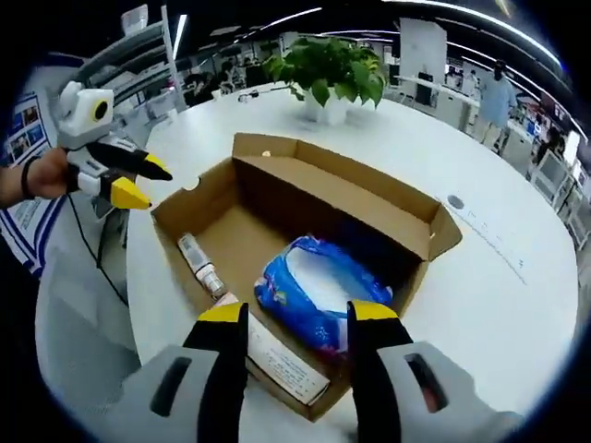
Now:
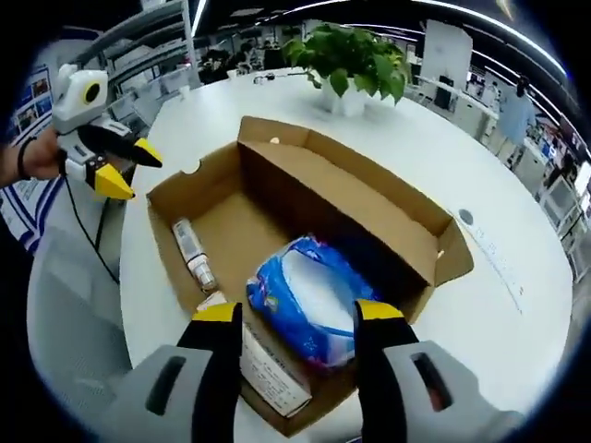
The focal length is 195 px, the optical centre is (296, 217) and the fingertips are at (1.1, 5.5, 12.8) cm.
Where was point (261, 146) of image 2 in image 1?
[255, 159]
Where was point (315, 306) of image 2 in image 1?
[322, 295]
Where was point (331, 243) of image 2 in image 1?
[330, 239]
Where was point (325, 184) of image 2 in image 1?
[318, 187]
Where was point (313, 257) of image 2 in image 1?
[315, 251]
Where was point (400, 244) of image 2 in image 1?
[393, 231]
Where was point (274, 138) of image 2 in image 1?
[266, 152]
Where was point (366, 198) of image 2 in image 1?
[356, 196]
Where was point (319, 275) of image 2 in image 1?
[322, 268]
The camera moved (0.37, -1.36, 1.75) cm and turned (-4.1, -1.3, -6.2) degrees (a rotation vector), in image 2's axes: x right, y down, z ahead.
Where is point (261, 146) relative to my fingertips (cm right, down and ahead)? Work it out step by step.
Same point in image 1: (255, 159)
Lens distortion: small
With the camera's turn undone = (255, 159) rotated by (4.1, 1.3, 6.2) degrees = (266, 140)
Shift in y = 140 - 146 = -6 px, too small to triangulate
Depth: about 26.3 cm
Right of the camera: about -4.9 cm
Down from the camera: about -10.3 cm
Offset = (right, down, depth) - fingertips = (-4.9, -10.3, 26.3) - (1.1, 5.5, 12.8) = (-6.0, -15.8, 13.5) cm
Is that point where the fingertips would close? no
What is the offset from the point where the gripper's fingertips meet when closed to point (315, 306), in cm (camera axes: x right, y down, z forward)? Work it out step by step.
Same point in image 1: (322, 295)
Lens distortion: too large to triangulate
Depth: about 15.1 cm
Right of the camera: about 1.6 cm
Down from the camera: about 7.5 cm
Offset = (right, down, depth) - fingertips = (1.6, 7.5, 15.1) - (1.1, 5.5, 12.8) = (0.5, 2.0, 2.3) cm
Is that point where the fingertips would close? no
